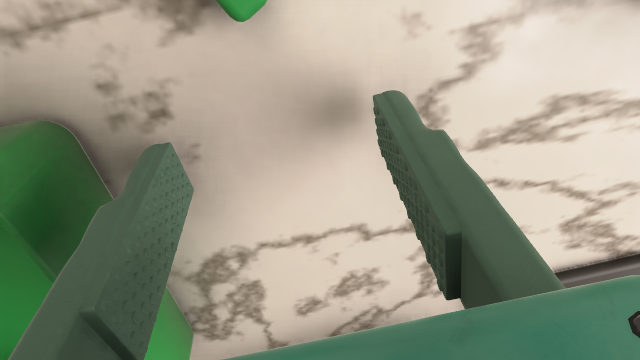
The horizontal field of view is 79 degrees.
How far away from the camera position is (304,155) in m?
0.160

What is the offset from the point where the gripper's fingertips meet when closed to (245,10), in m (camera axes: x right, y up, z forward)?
(-0.006, 0.032, -0.035)

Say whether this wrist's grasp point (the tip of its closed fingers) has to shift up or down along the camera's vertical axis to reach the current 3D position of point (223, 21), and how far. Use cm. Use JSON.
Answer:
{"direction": "up", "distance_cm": 3.6}

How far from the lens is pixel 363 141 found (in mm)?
159

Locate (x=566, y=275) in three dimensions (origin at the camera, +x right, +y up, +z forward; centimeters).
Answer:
(13.9, -5.4, 21.8)

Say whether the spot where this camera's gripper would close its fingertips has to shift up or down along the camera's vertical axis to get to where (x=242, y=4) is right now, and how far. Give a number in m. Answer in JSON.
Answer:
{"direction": "up", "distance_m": 0.033}

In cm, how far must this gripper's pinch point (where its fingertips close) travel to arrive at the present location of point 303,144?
1.5

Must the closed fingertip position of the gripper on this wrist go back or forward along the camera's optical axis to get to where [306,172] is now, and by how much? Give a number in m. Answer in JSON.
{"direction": "forward", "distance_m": 0.020}

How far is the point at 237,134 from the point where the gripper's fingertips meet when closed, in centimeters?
1.8

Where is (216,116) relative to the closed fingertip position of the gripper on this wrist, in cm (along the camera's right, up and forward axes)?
(-2.3, 0.8, 0.1)

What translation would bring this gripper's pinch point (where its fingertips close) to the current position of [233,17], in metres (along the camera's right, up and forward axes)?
(-0.009, 0.031, -0.033)

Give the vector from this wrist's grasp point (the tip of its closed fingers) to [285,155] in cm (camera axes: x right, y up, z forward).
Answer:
(0.1, -0.6, 1.4)

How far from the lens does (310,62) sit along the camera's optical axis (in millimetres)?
138

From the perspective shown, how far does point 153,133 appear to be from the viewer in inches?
5.77

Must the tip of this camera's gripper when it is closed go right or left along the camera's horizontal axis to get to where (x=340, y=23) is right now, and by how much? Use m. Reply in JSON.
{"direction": "right", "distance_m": 0.023}

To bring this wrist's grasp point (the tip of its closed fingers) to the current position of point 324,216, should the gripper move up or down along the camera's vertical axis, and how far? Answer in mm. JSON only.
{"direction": "down", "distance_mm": 33}

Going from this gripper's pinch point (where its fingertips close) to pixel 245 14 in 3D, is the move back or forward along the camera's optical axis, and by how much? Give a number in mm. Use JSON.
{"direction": "back", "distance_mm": 34}
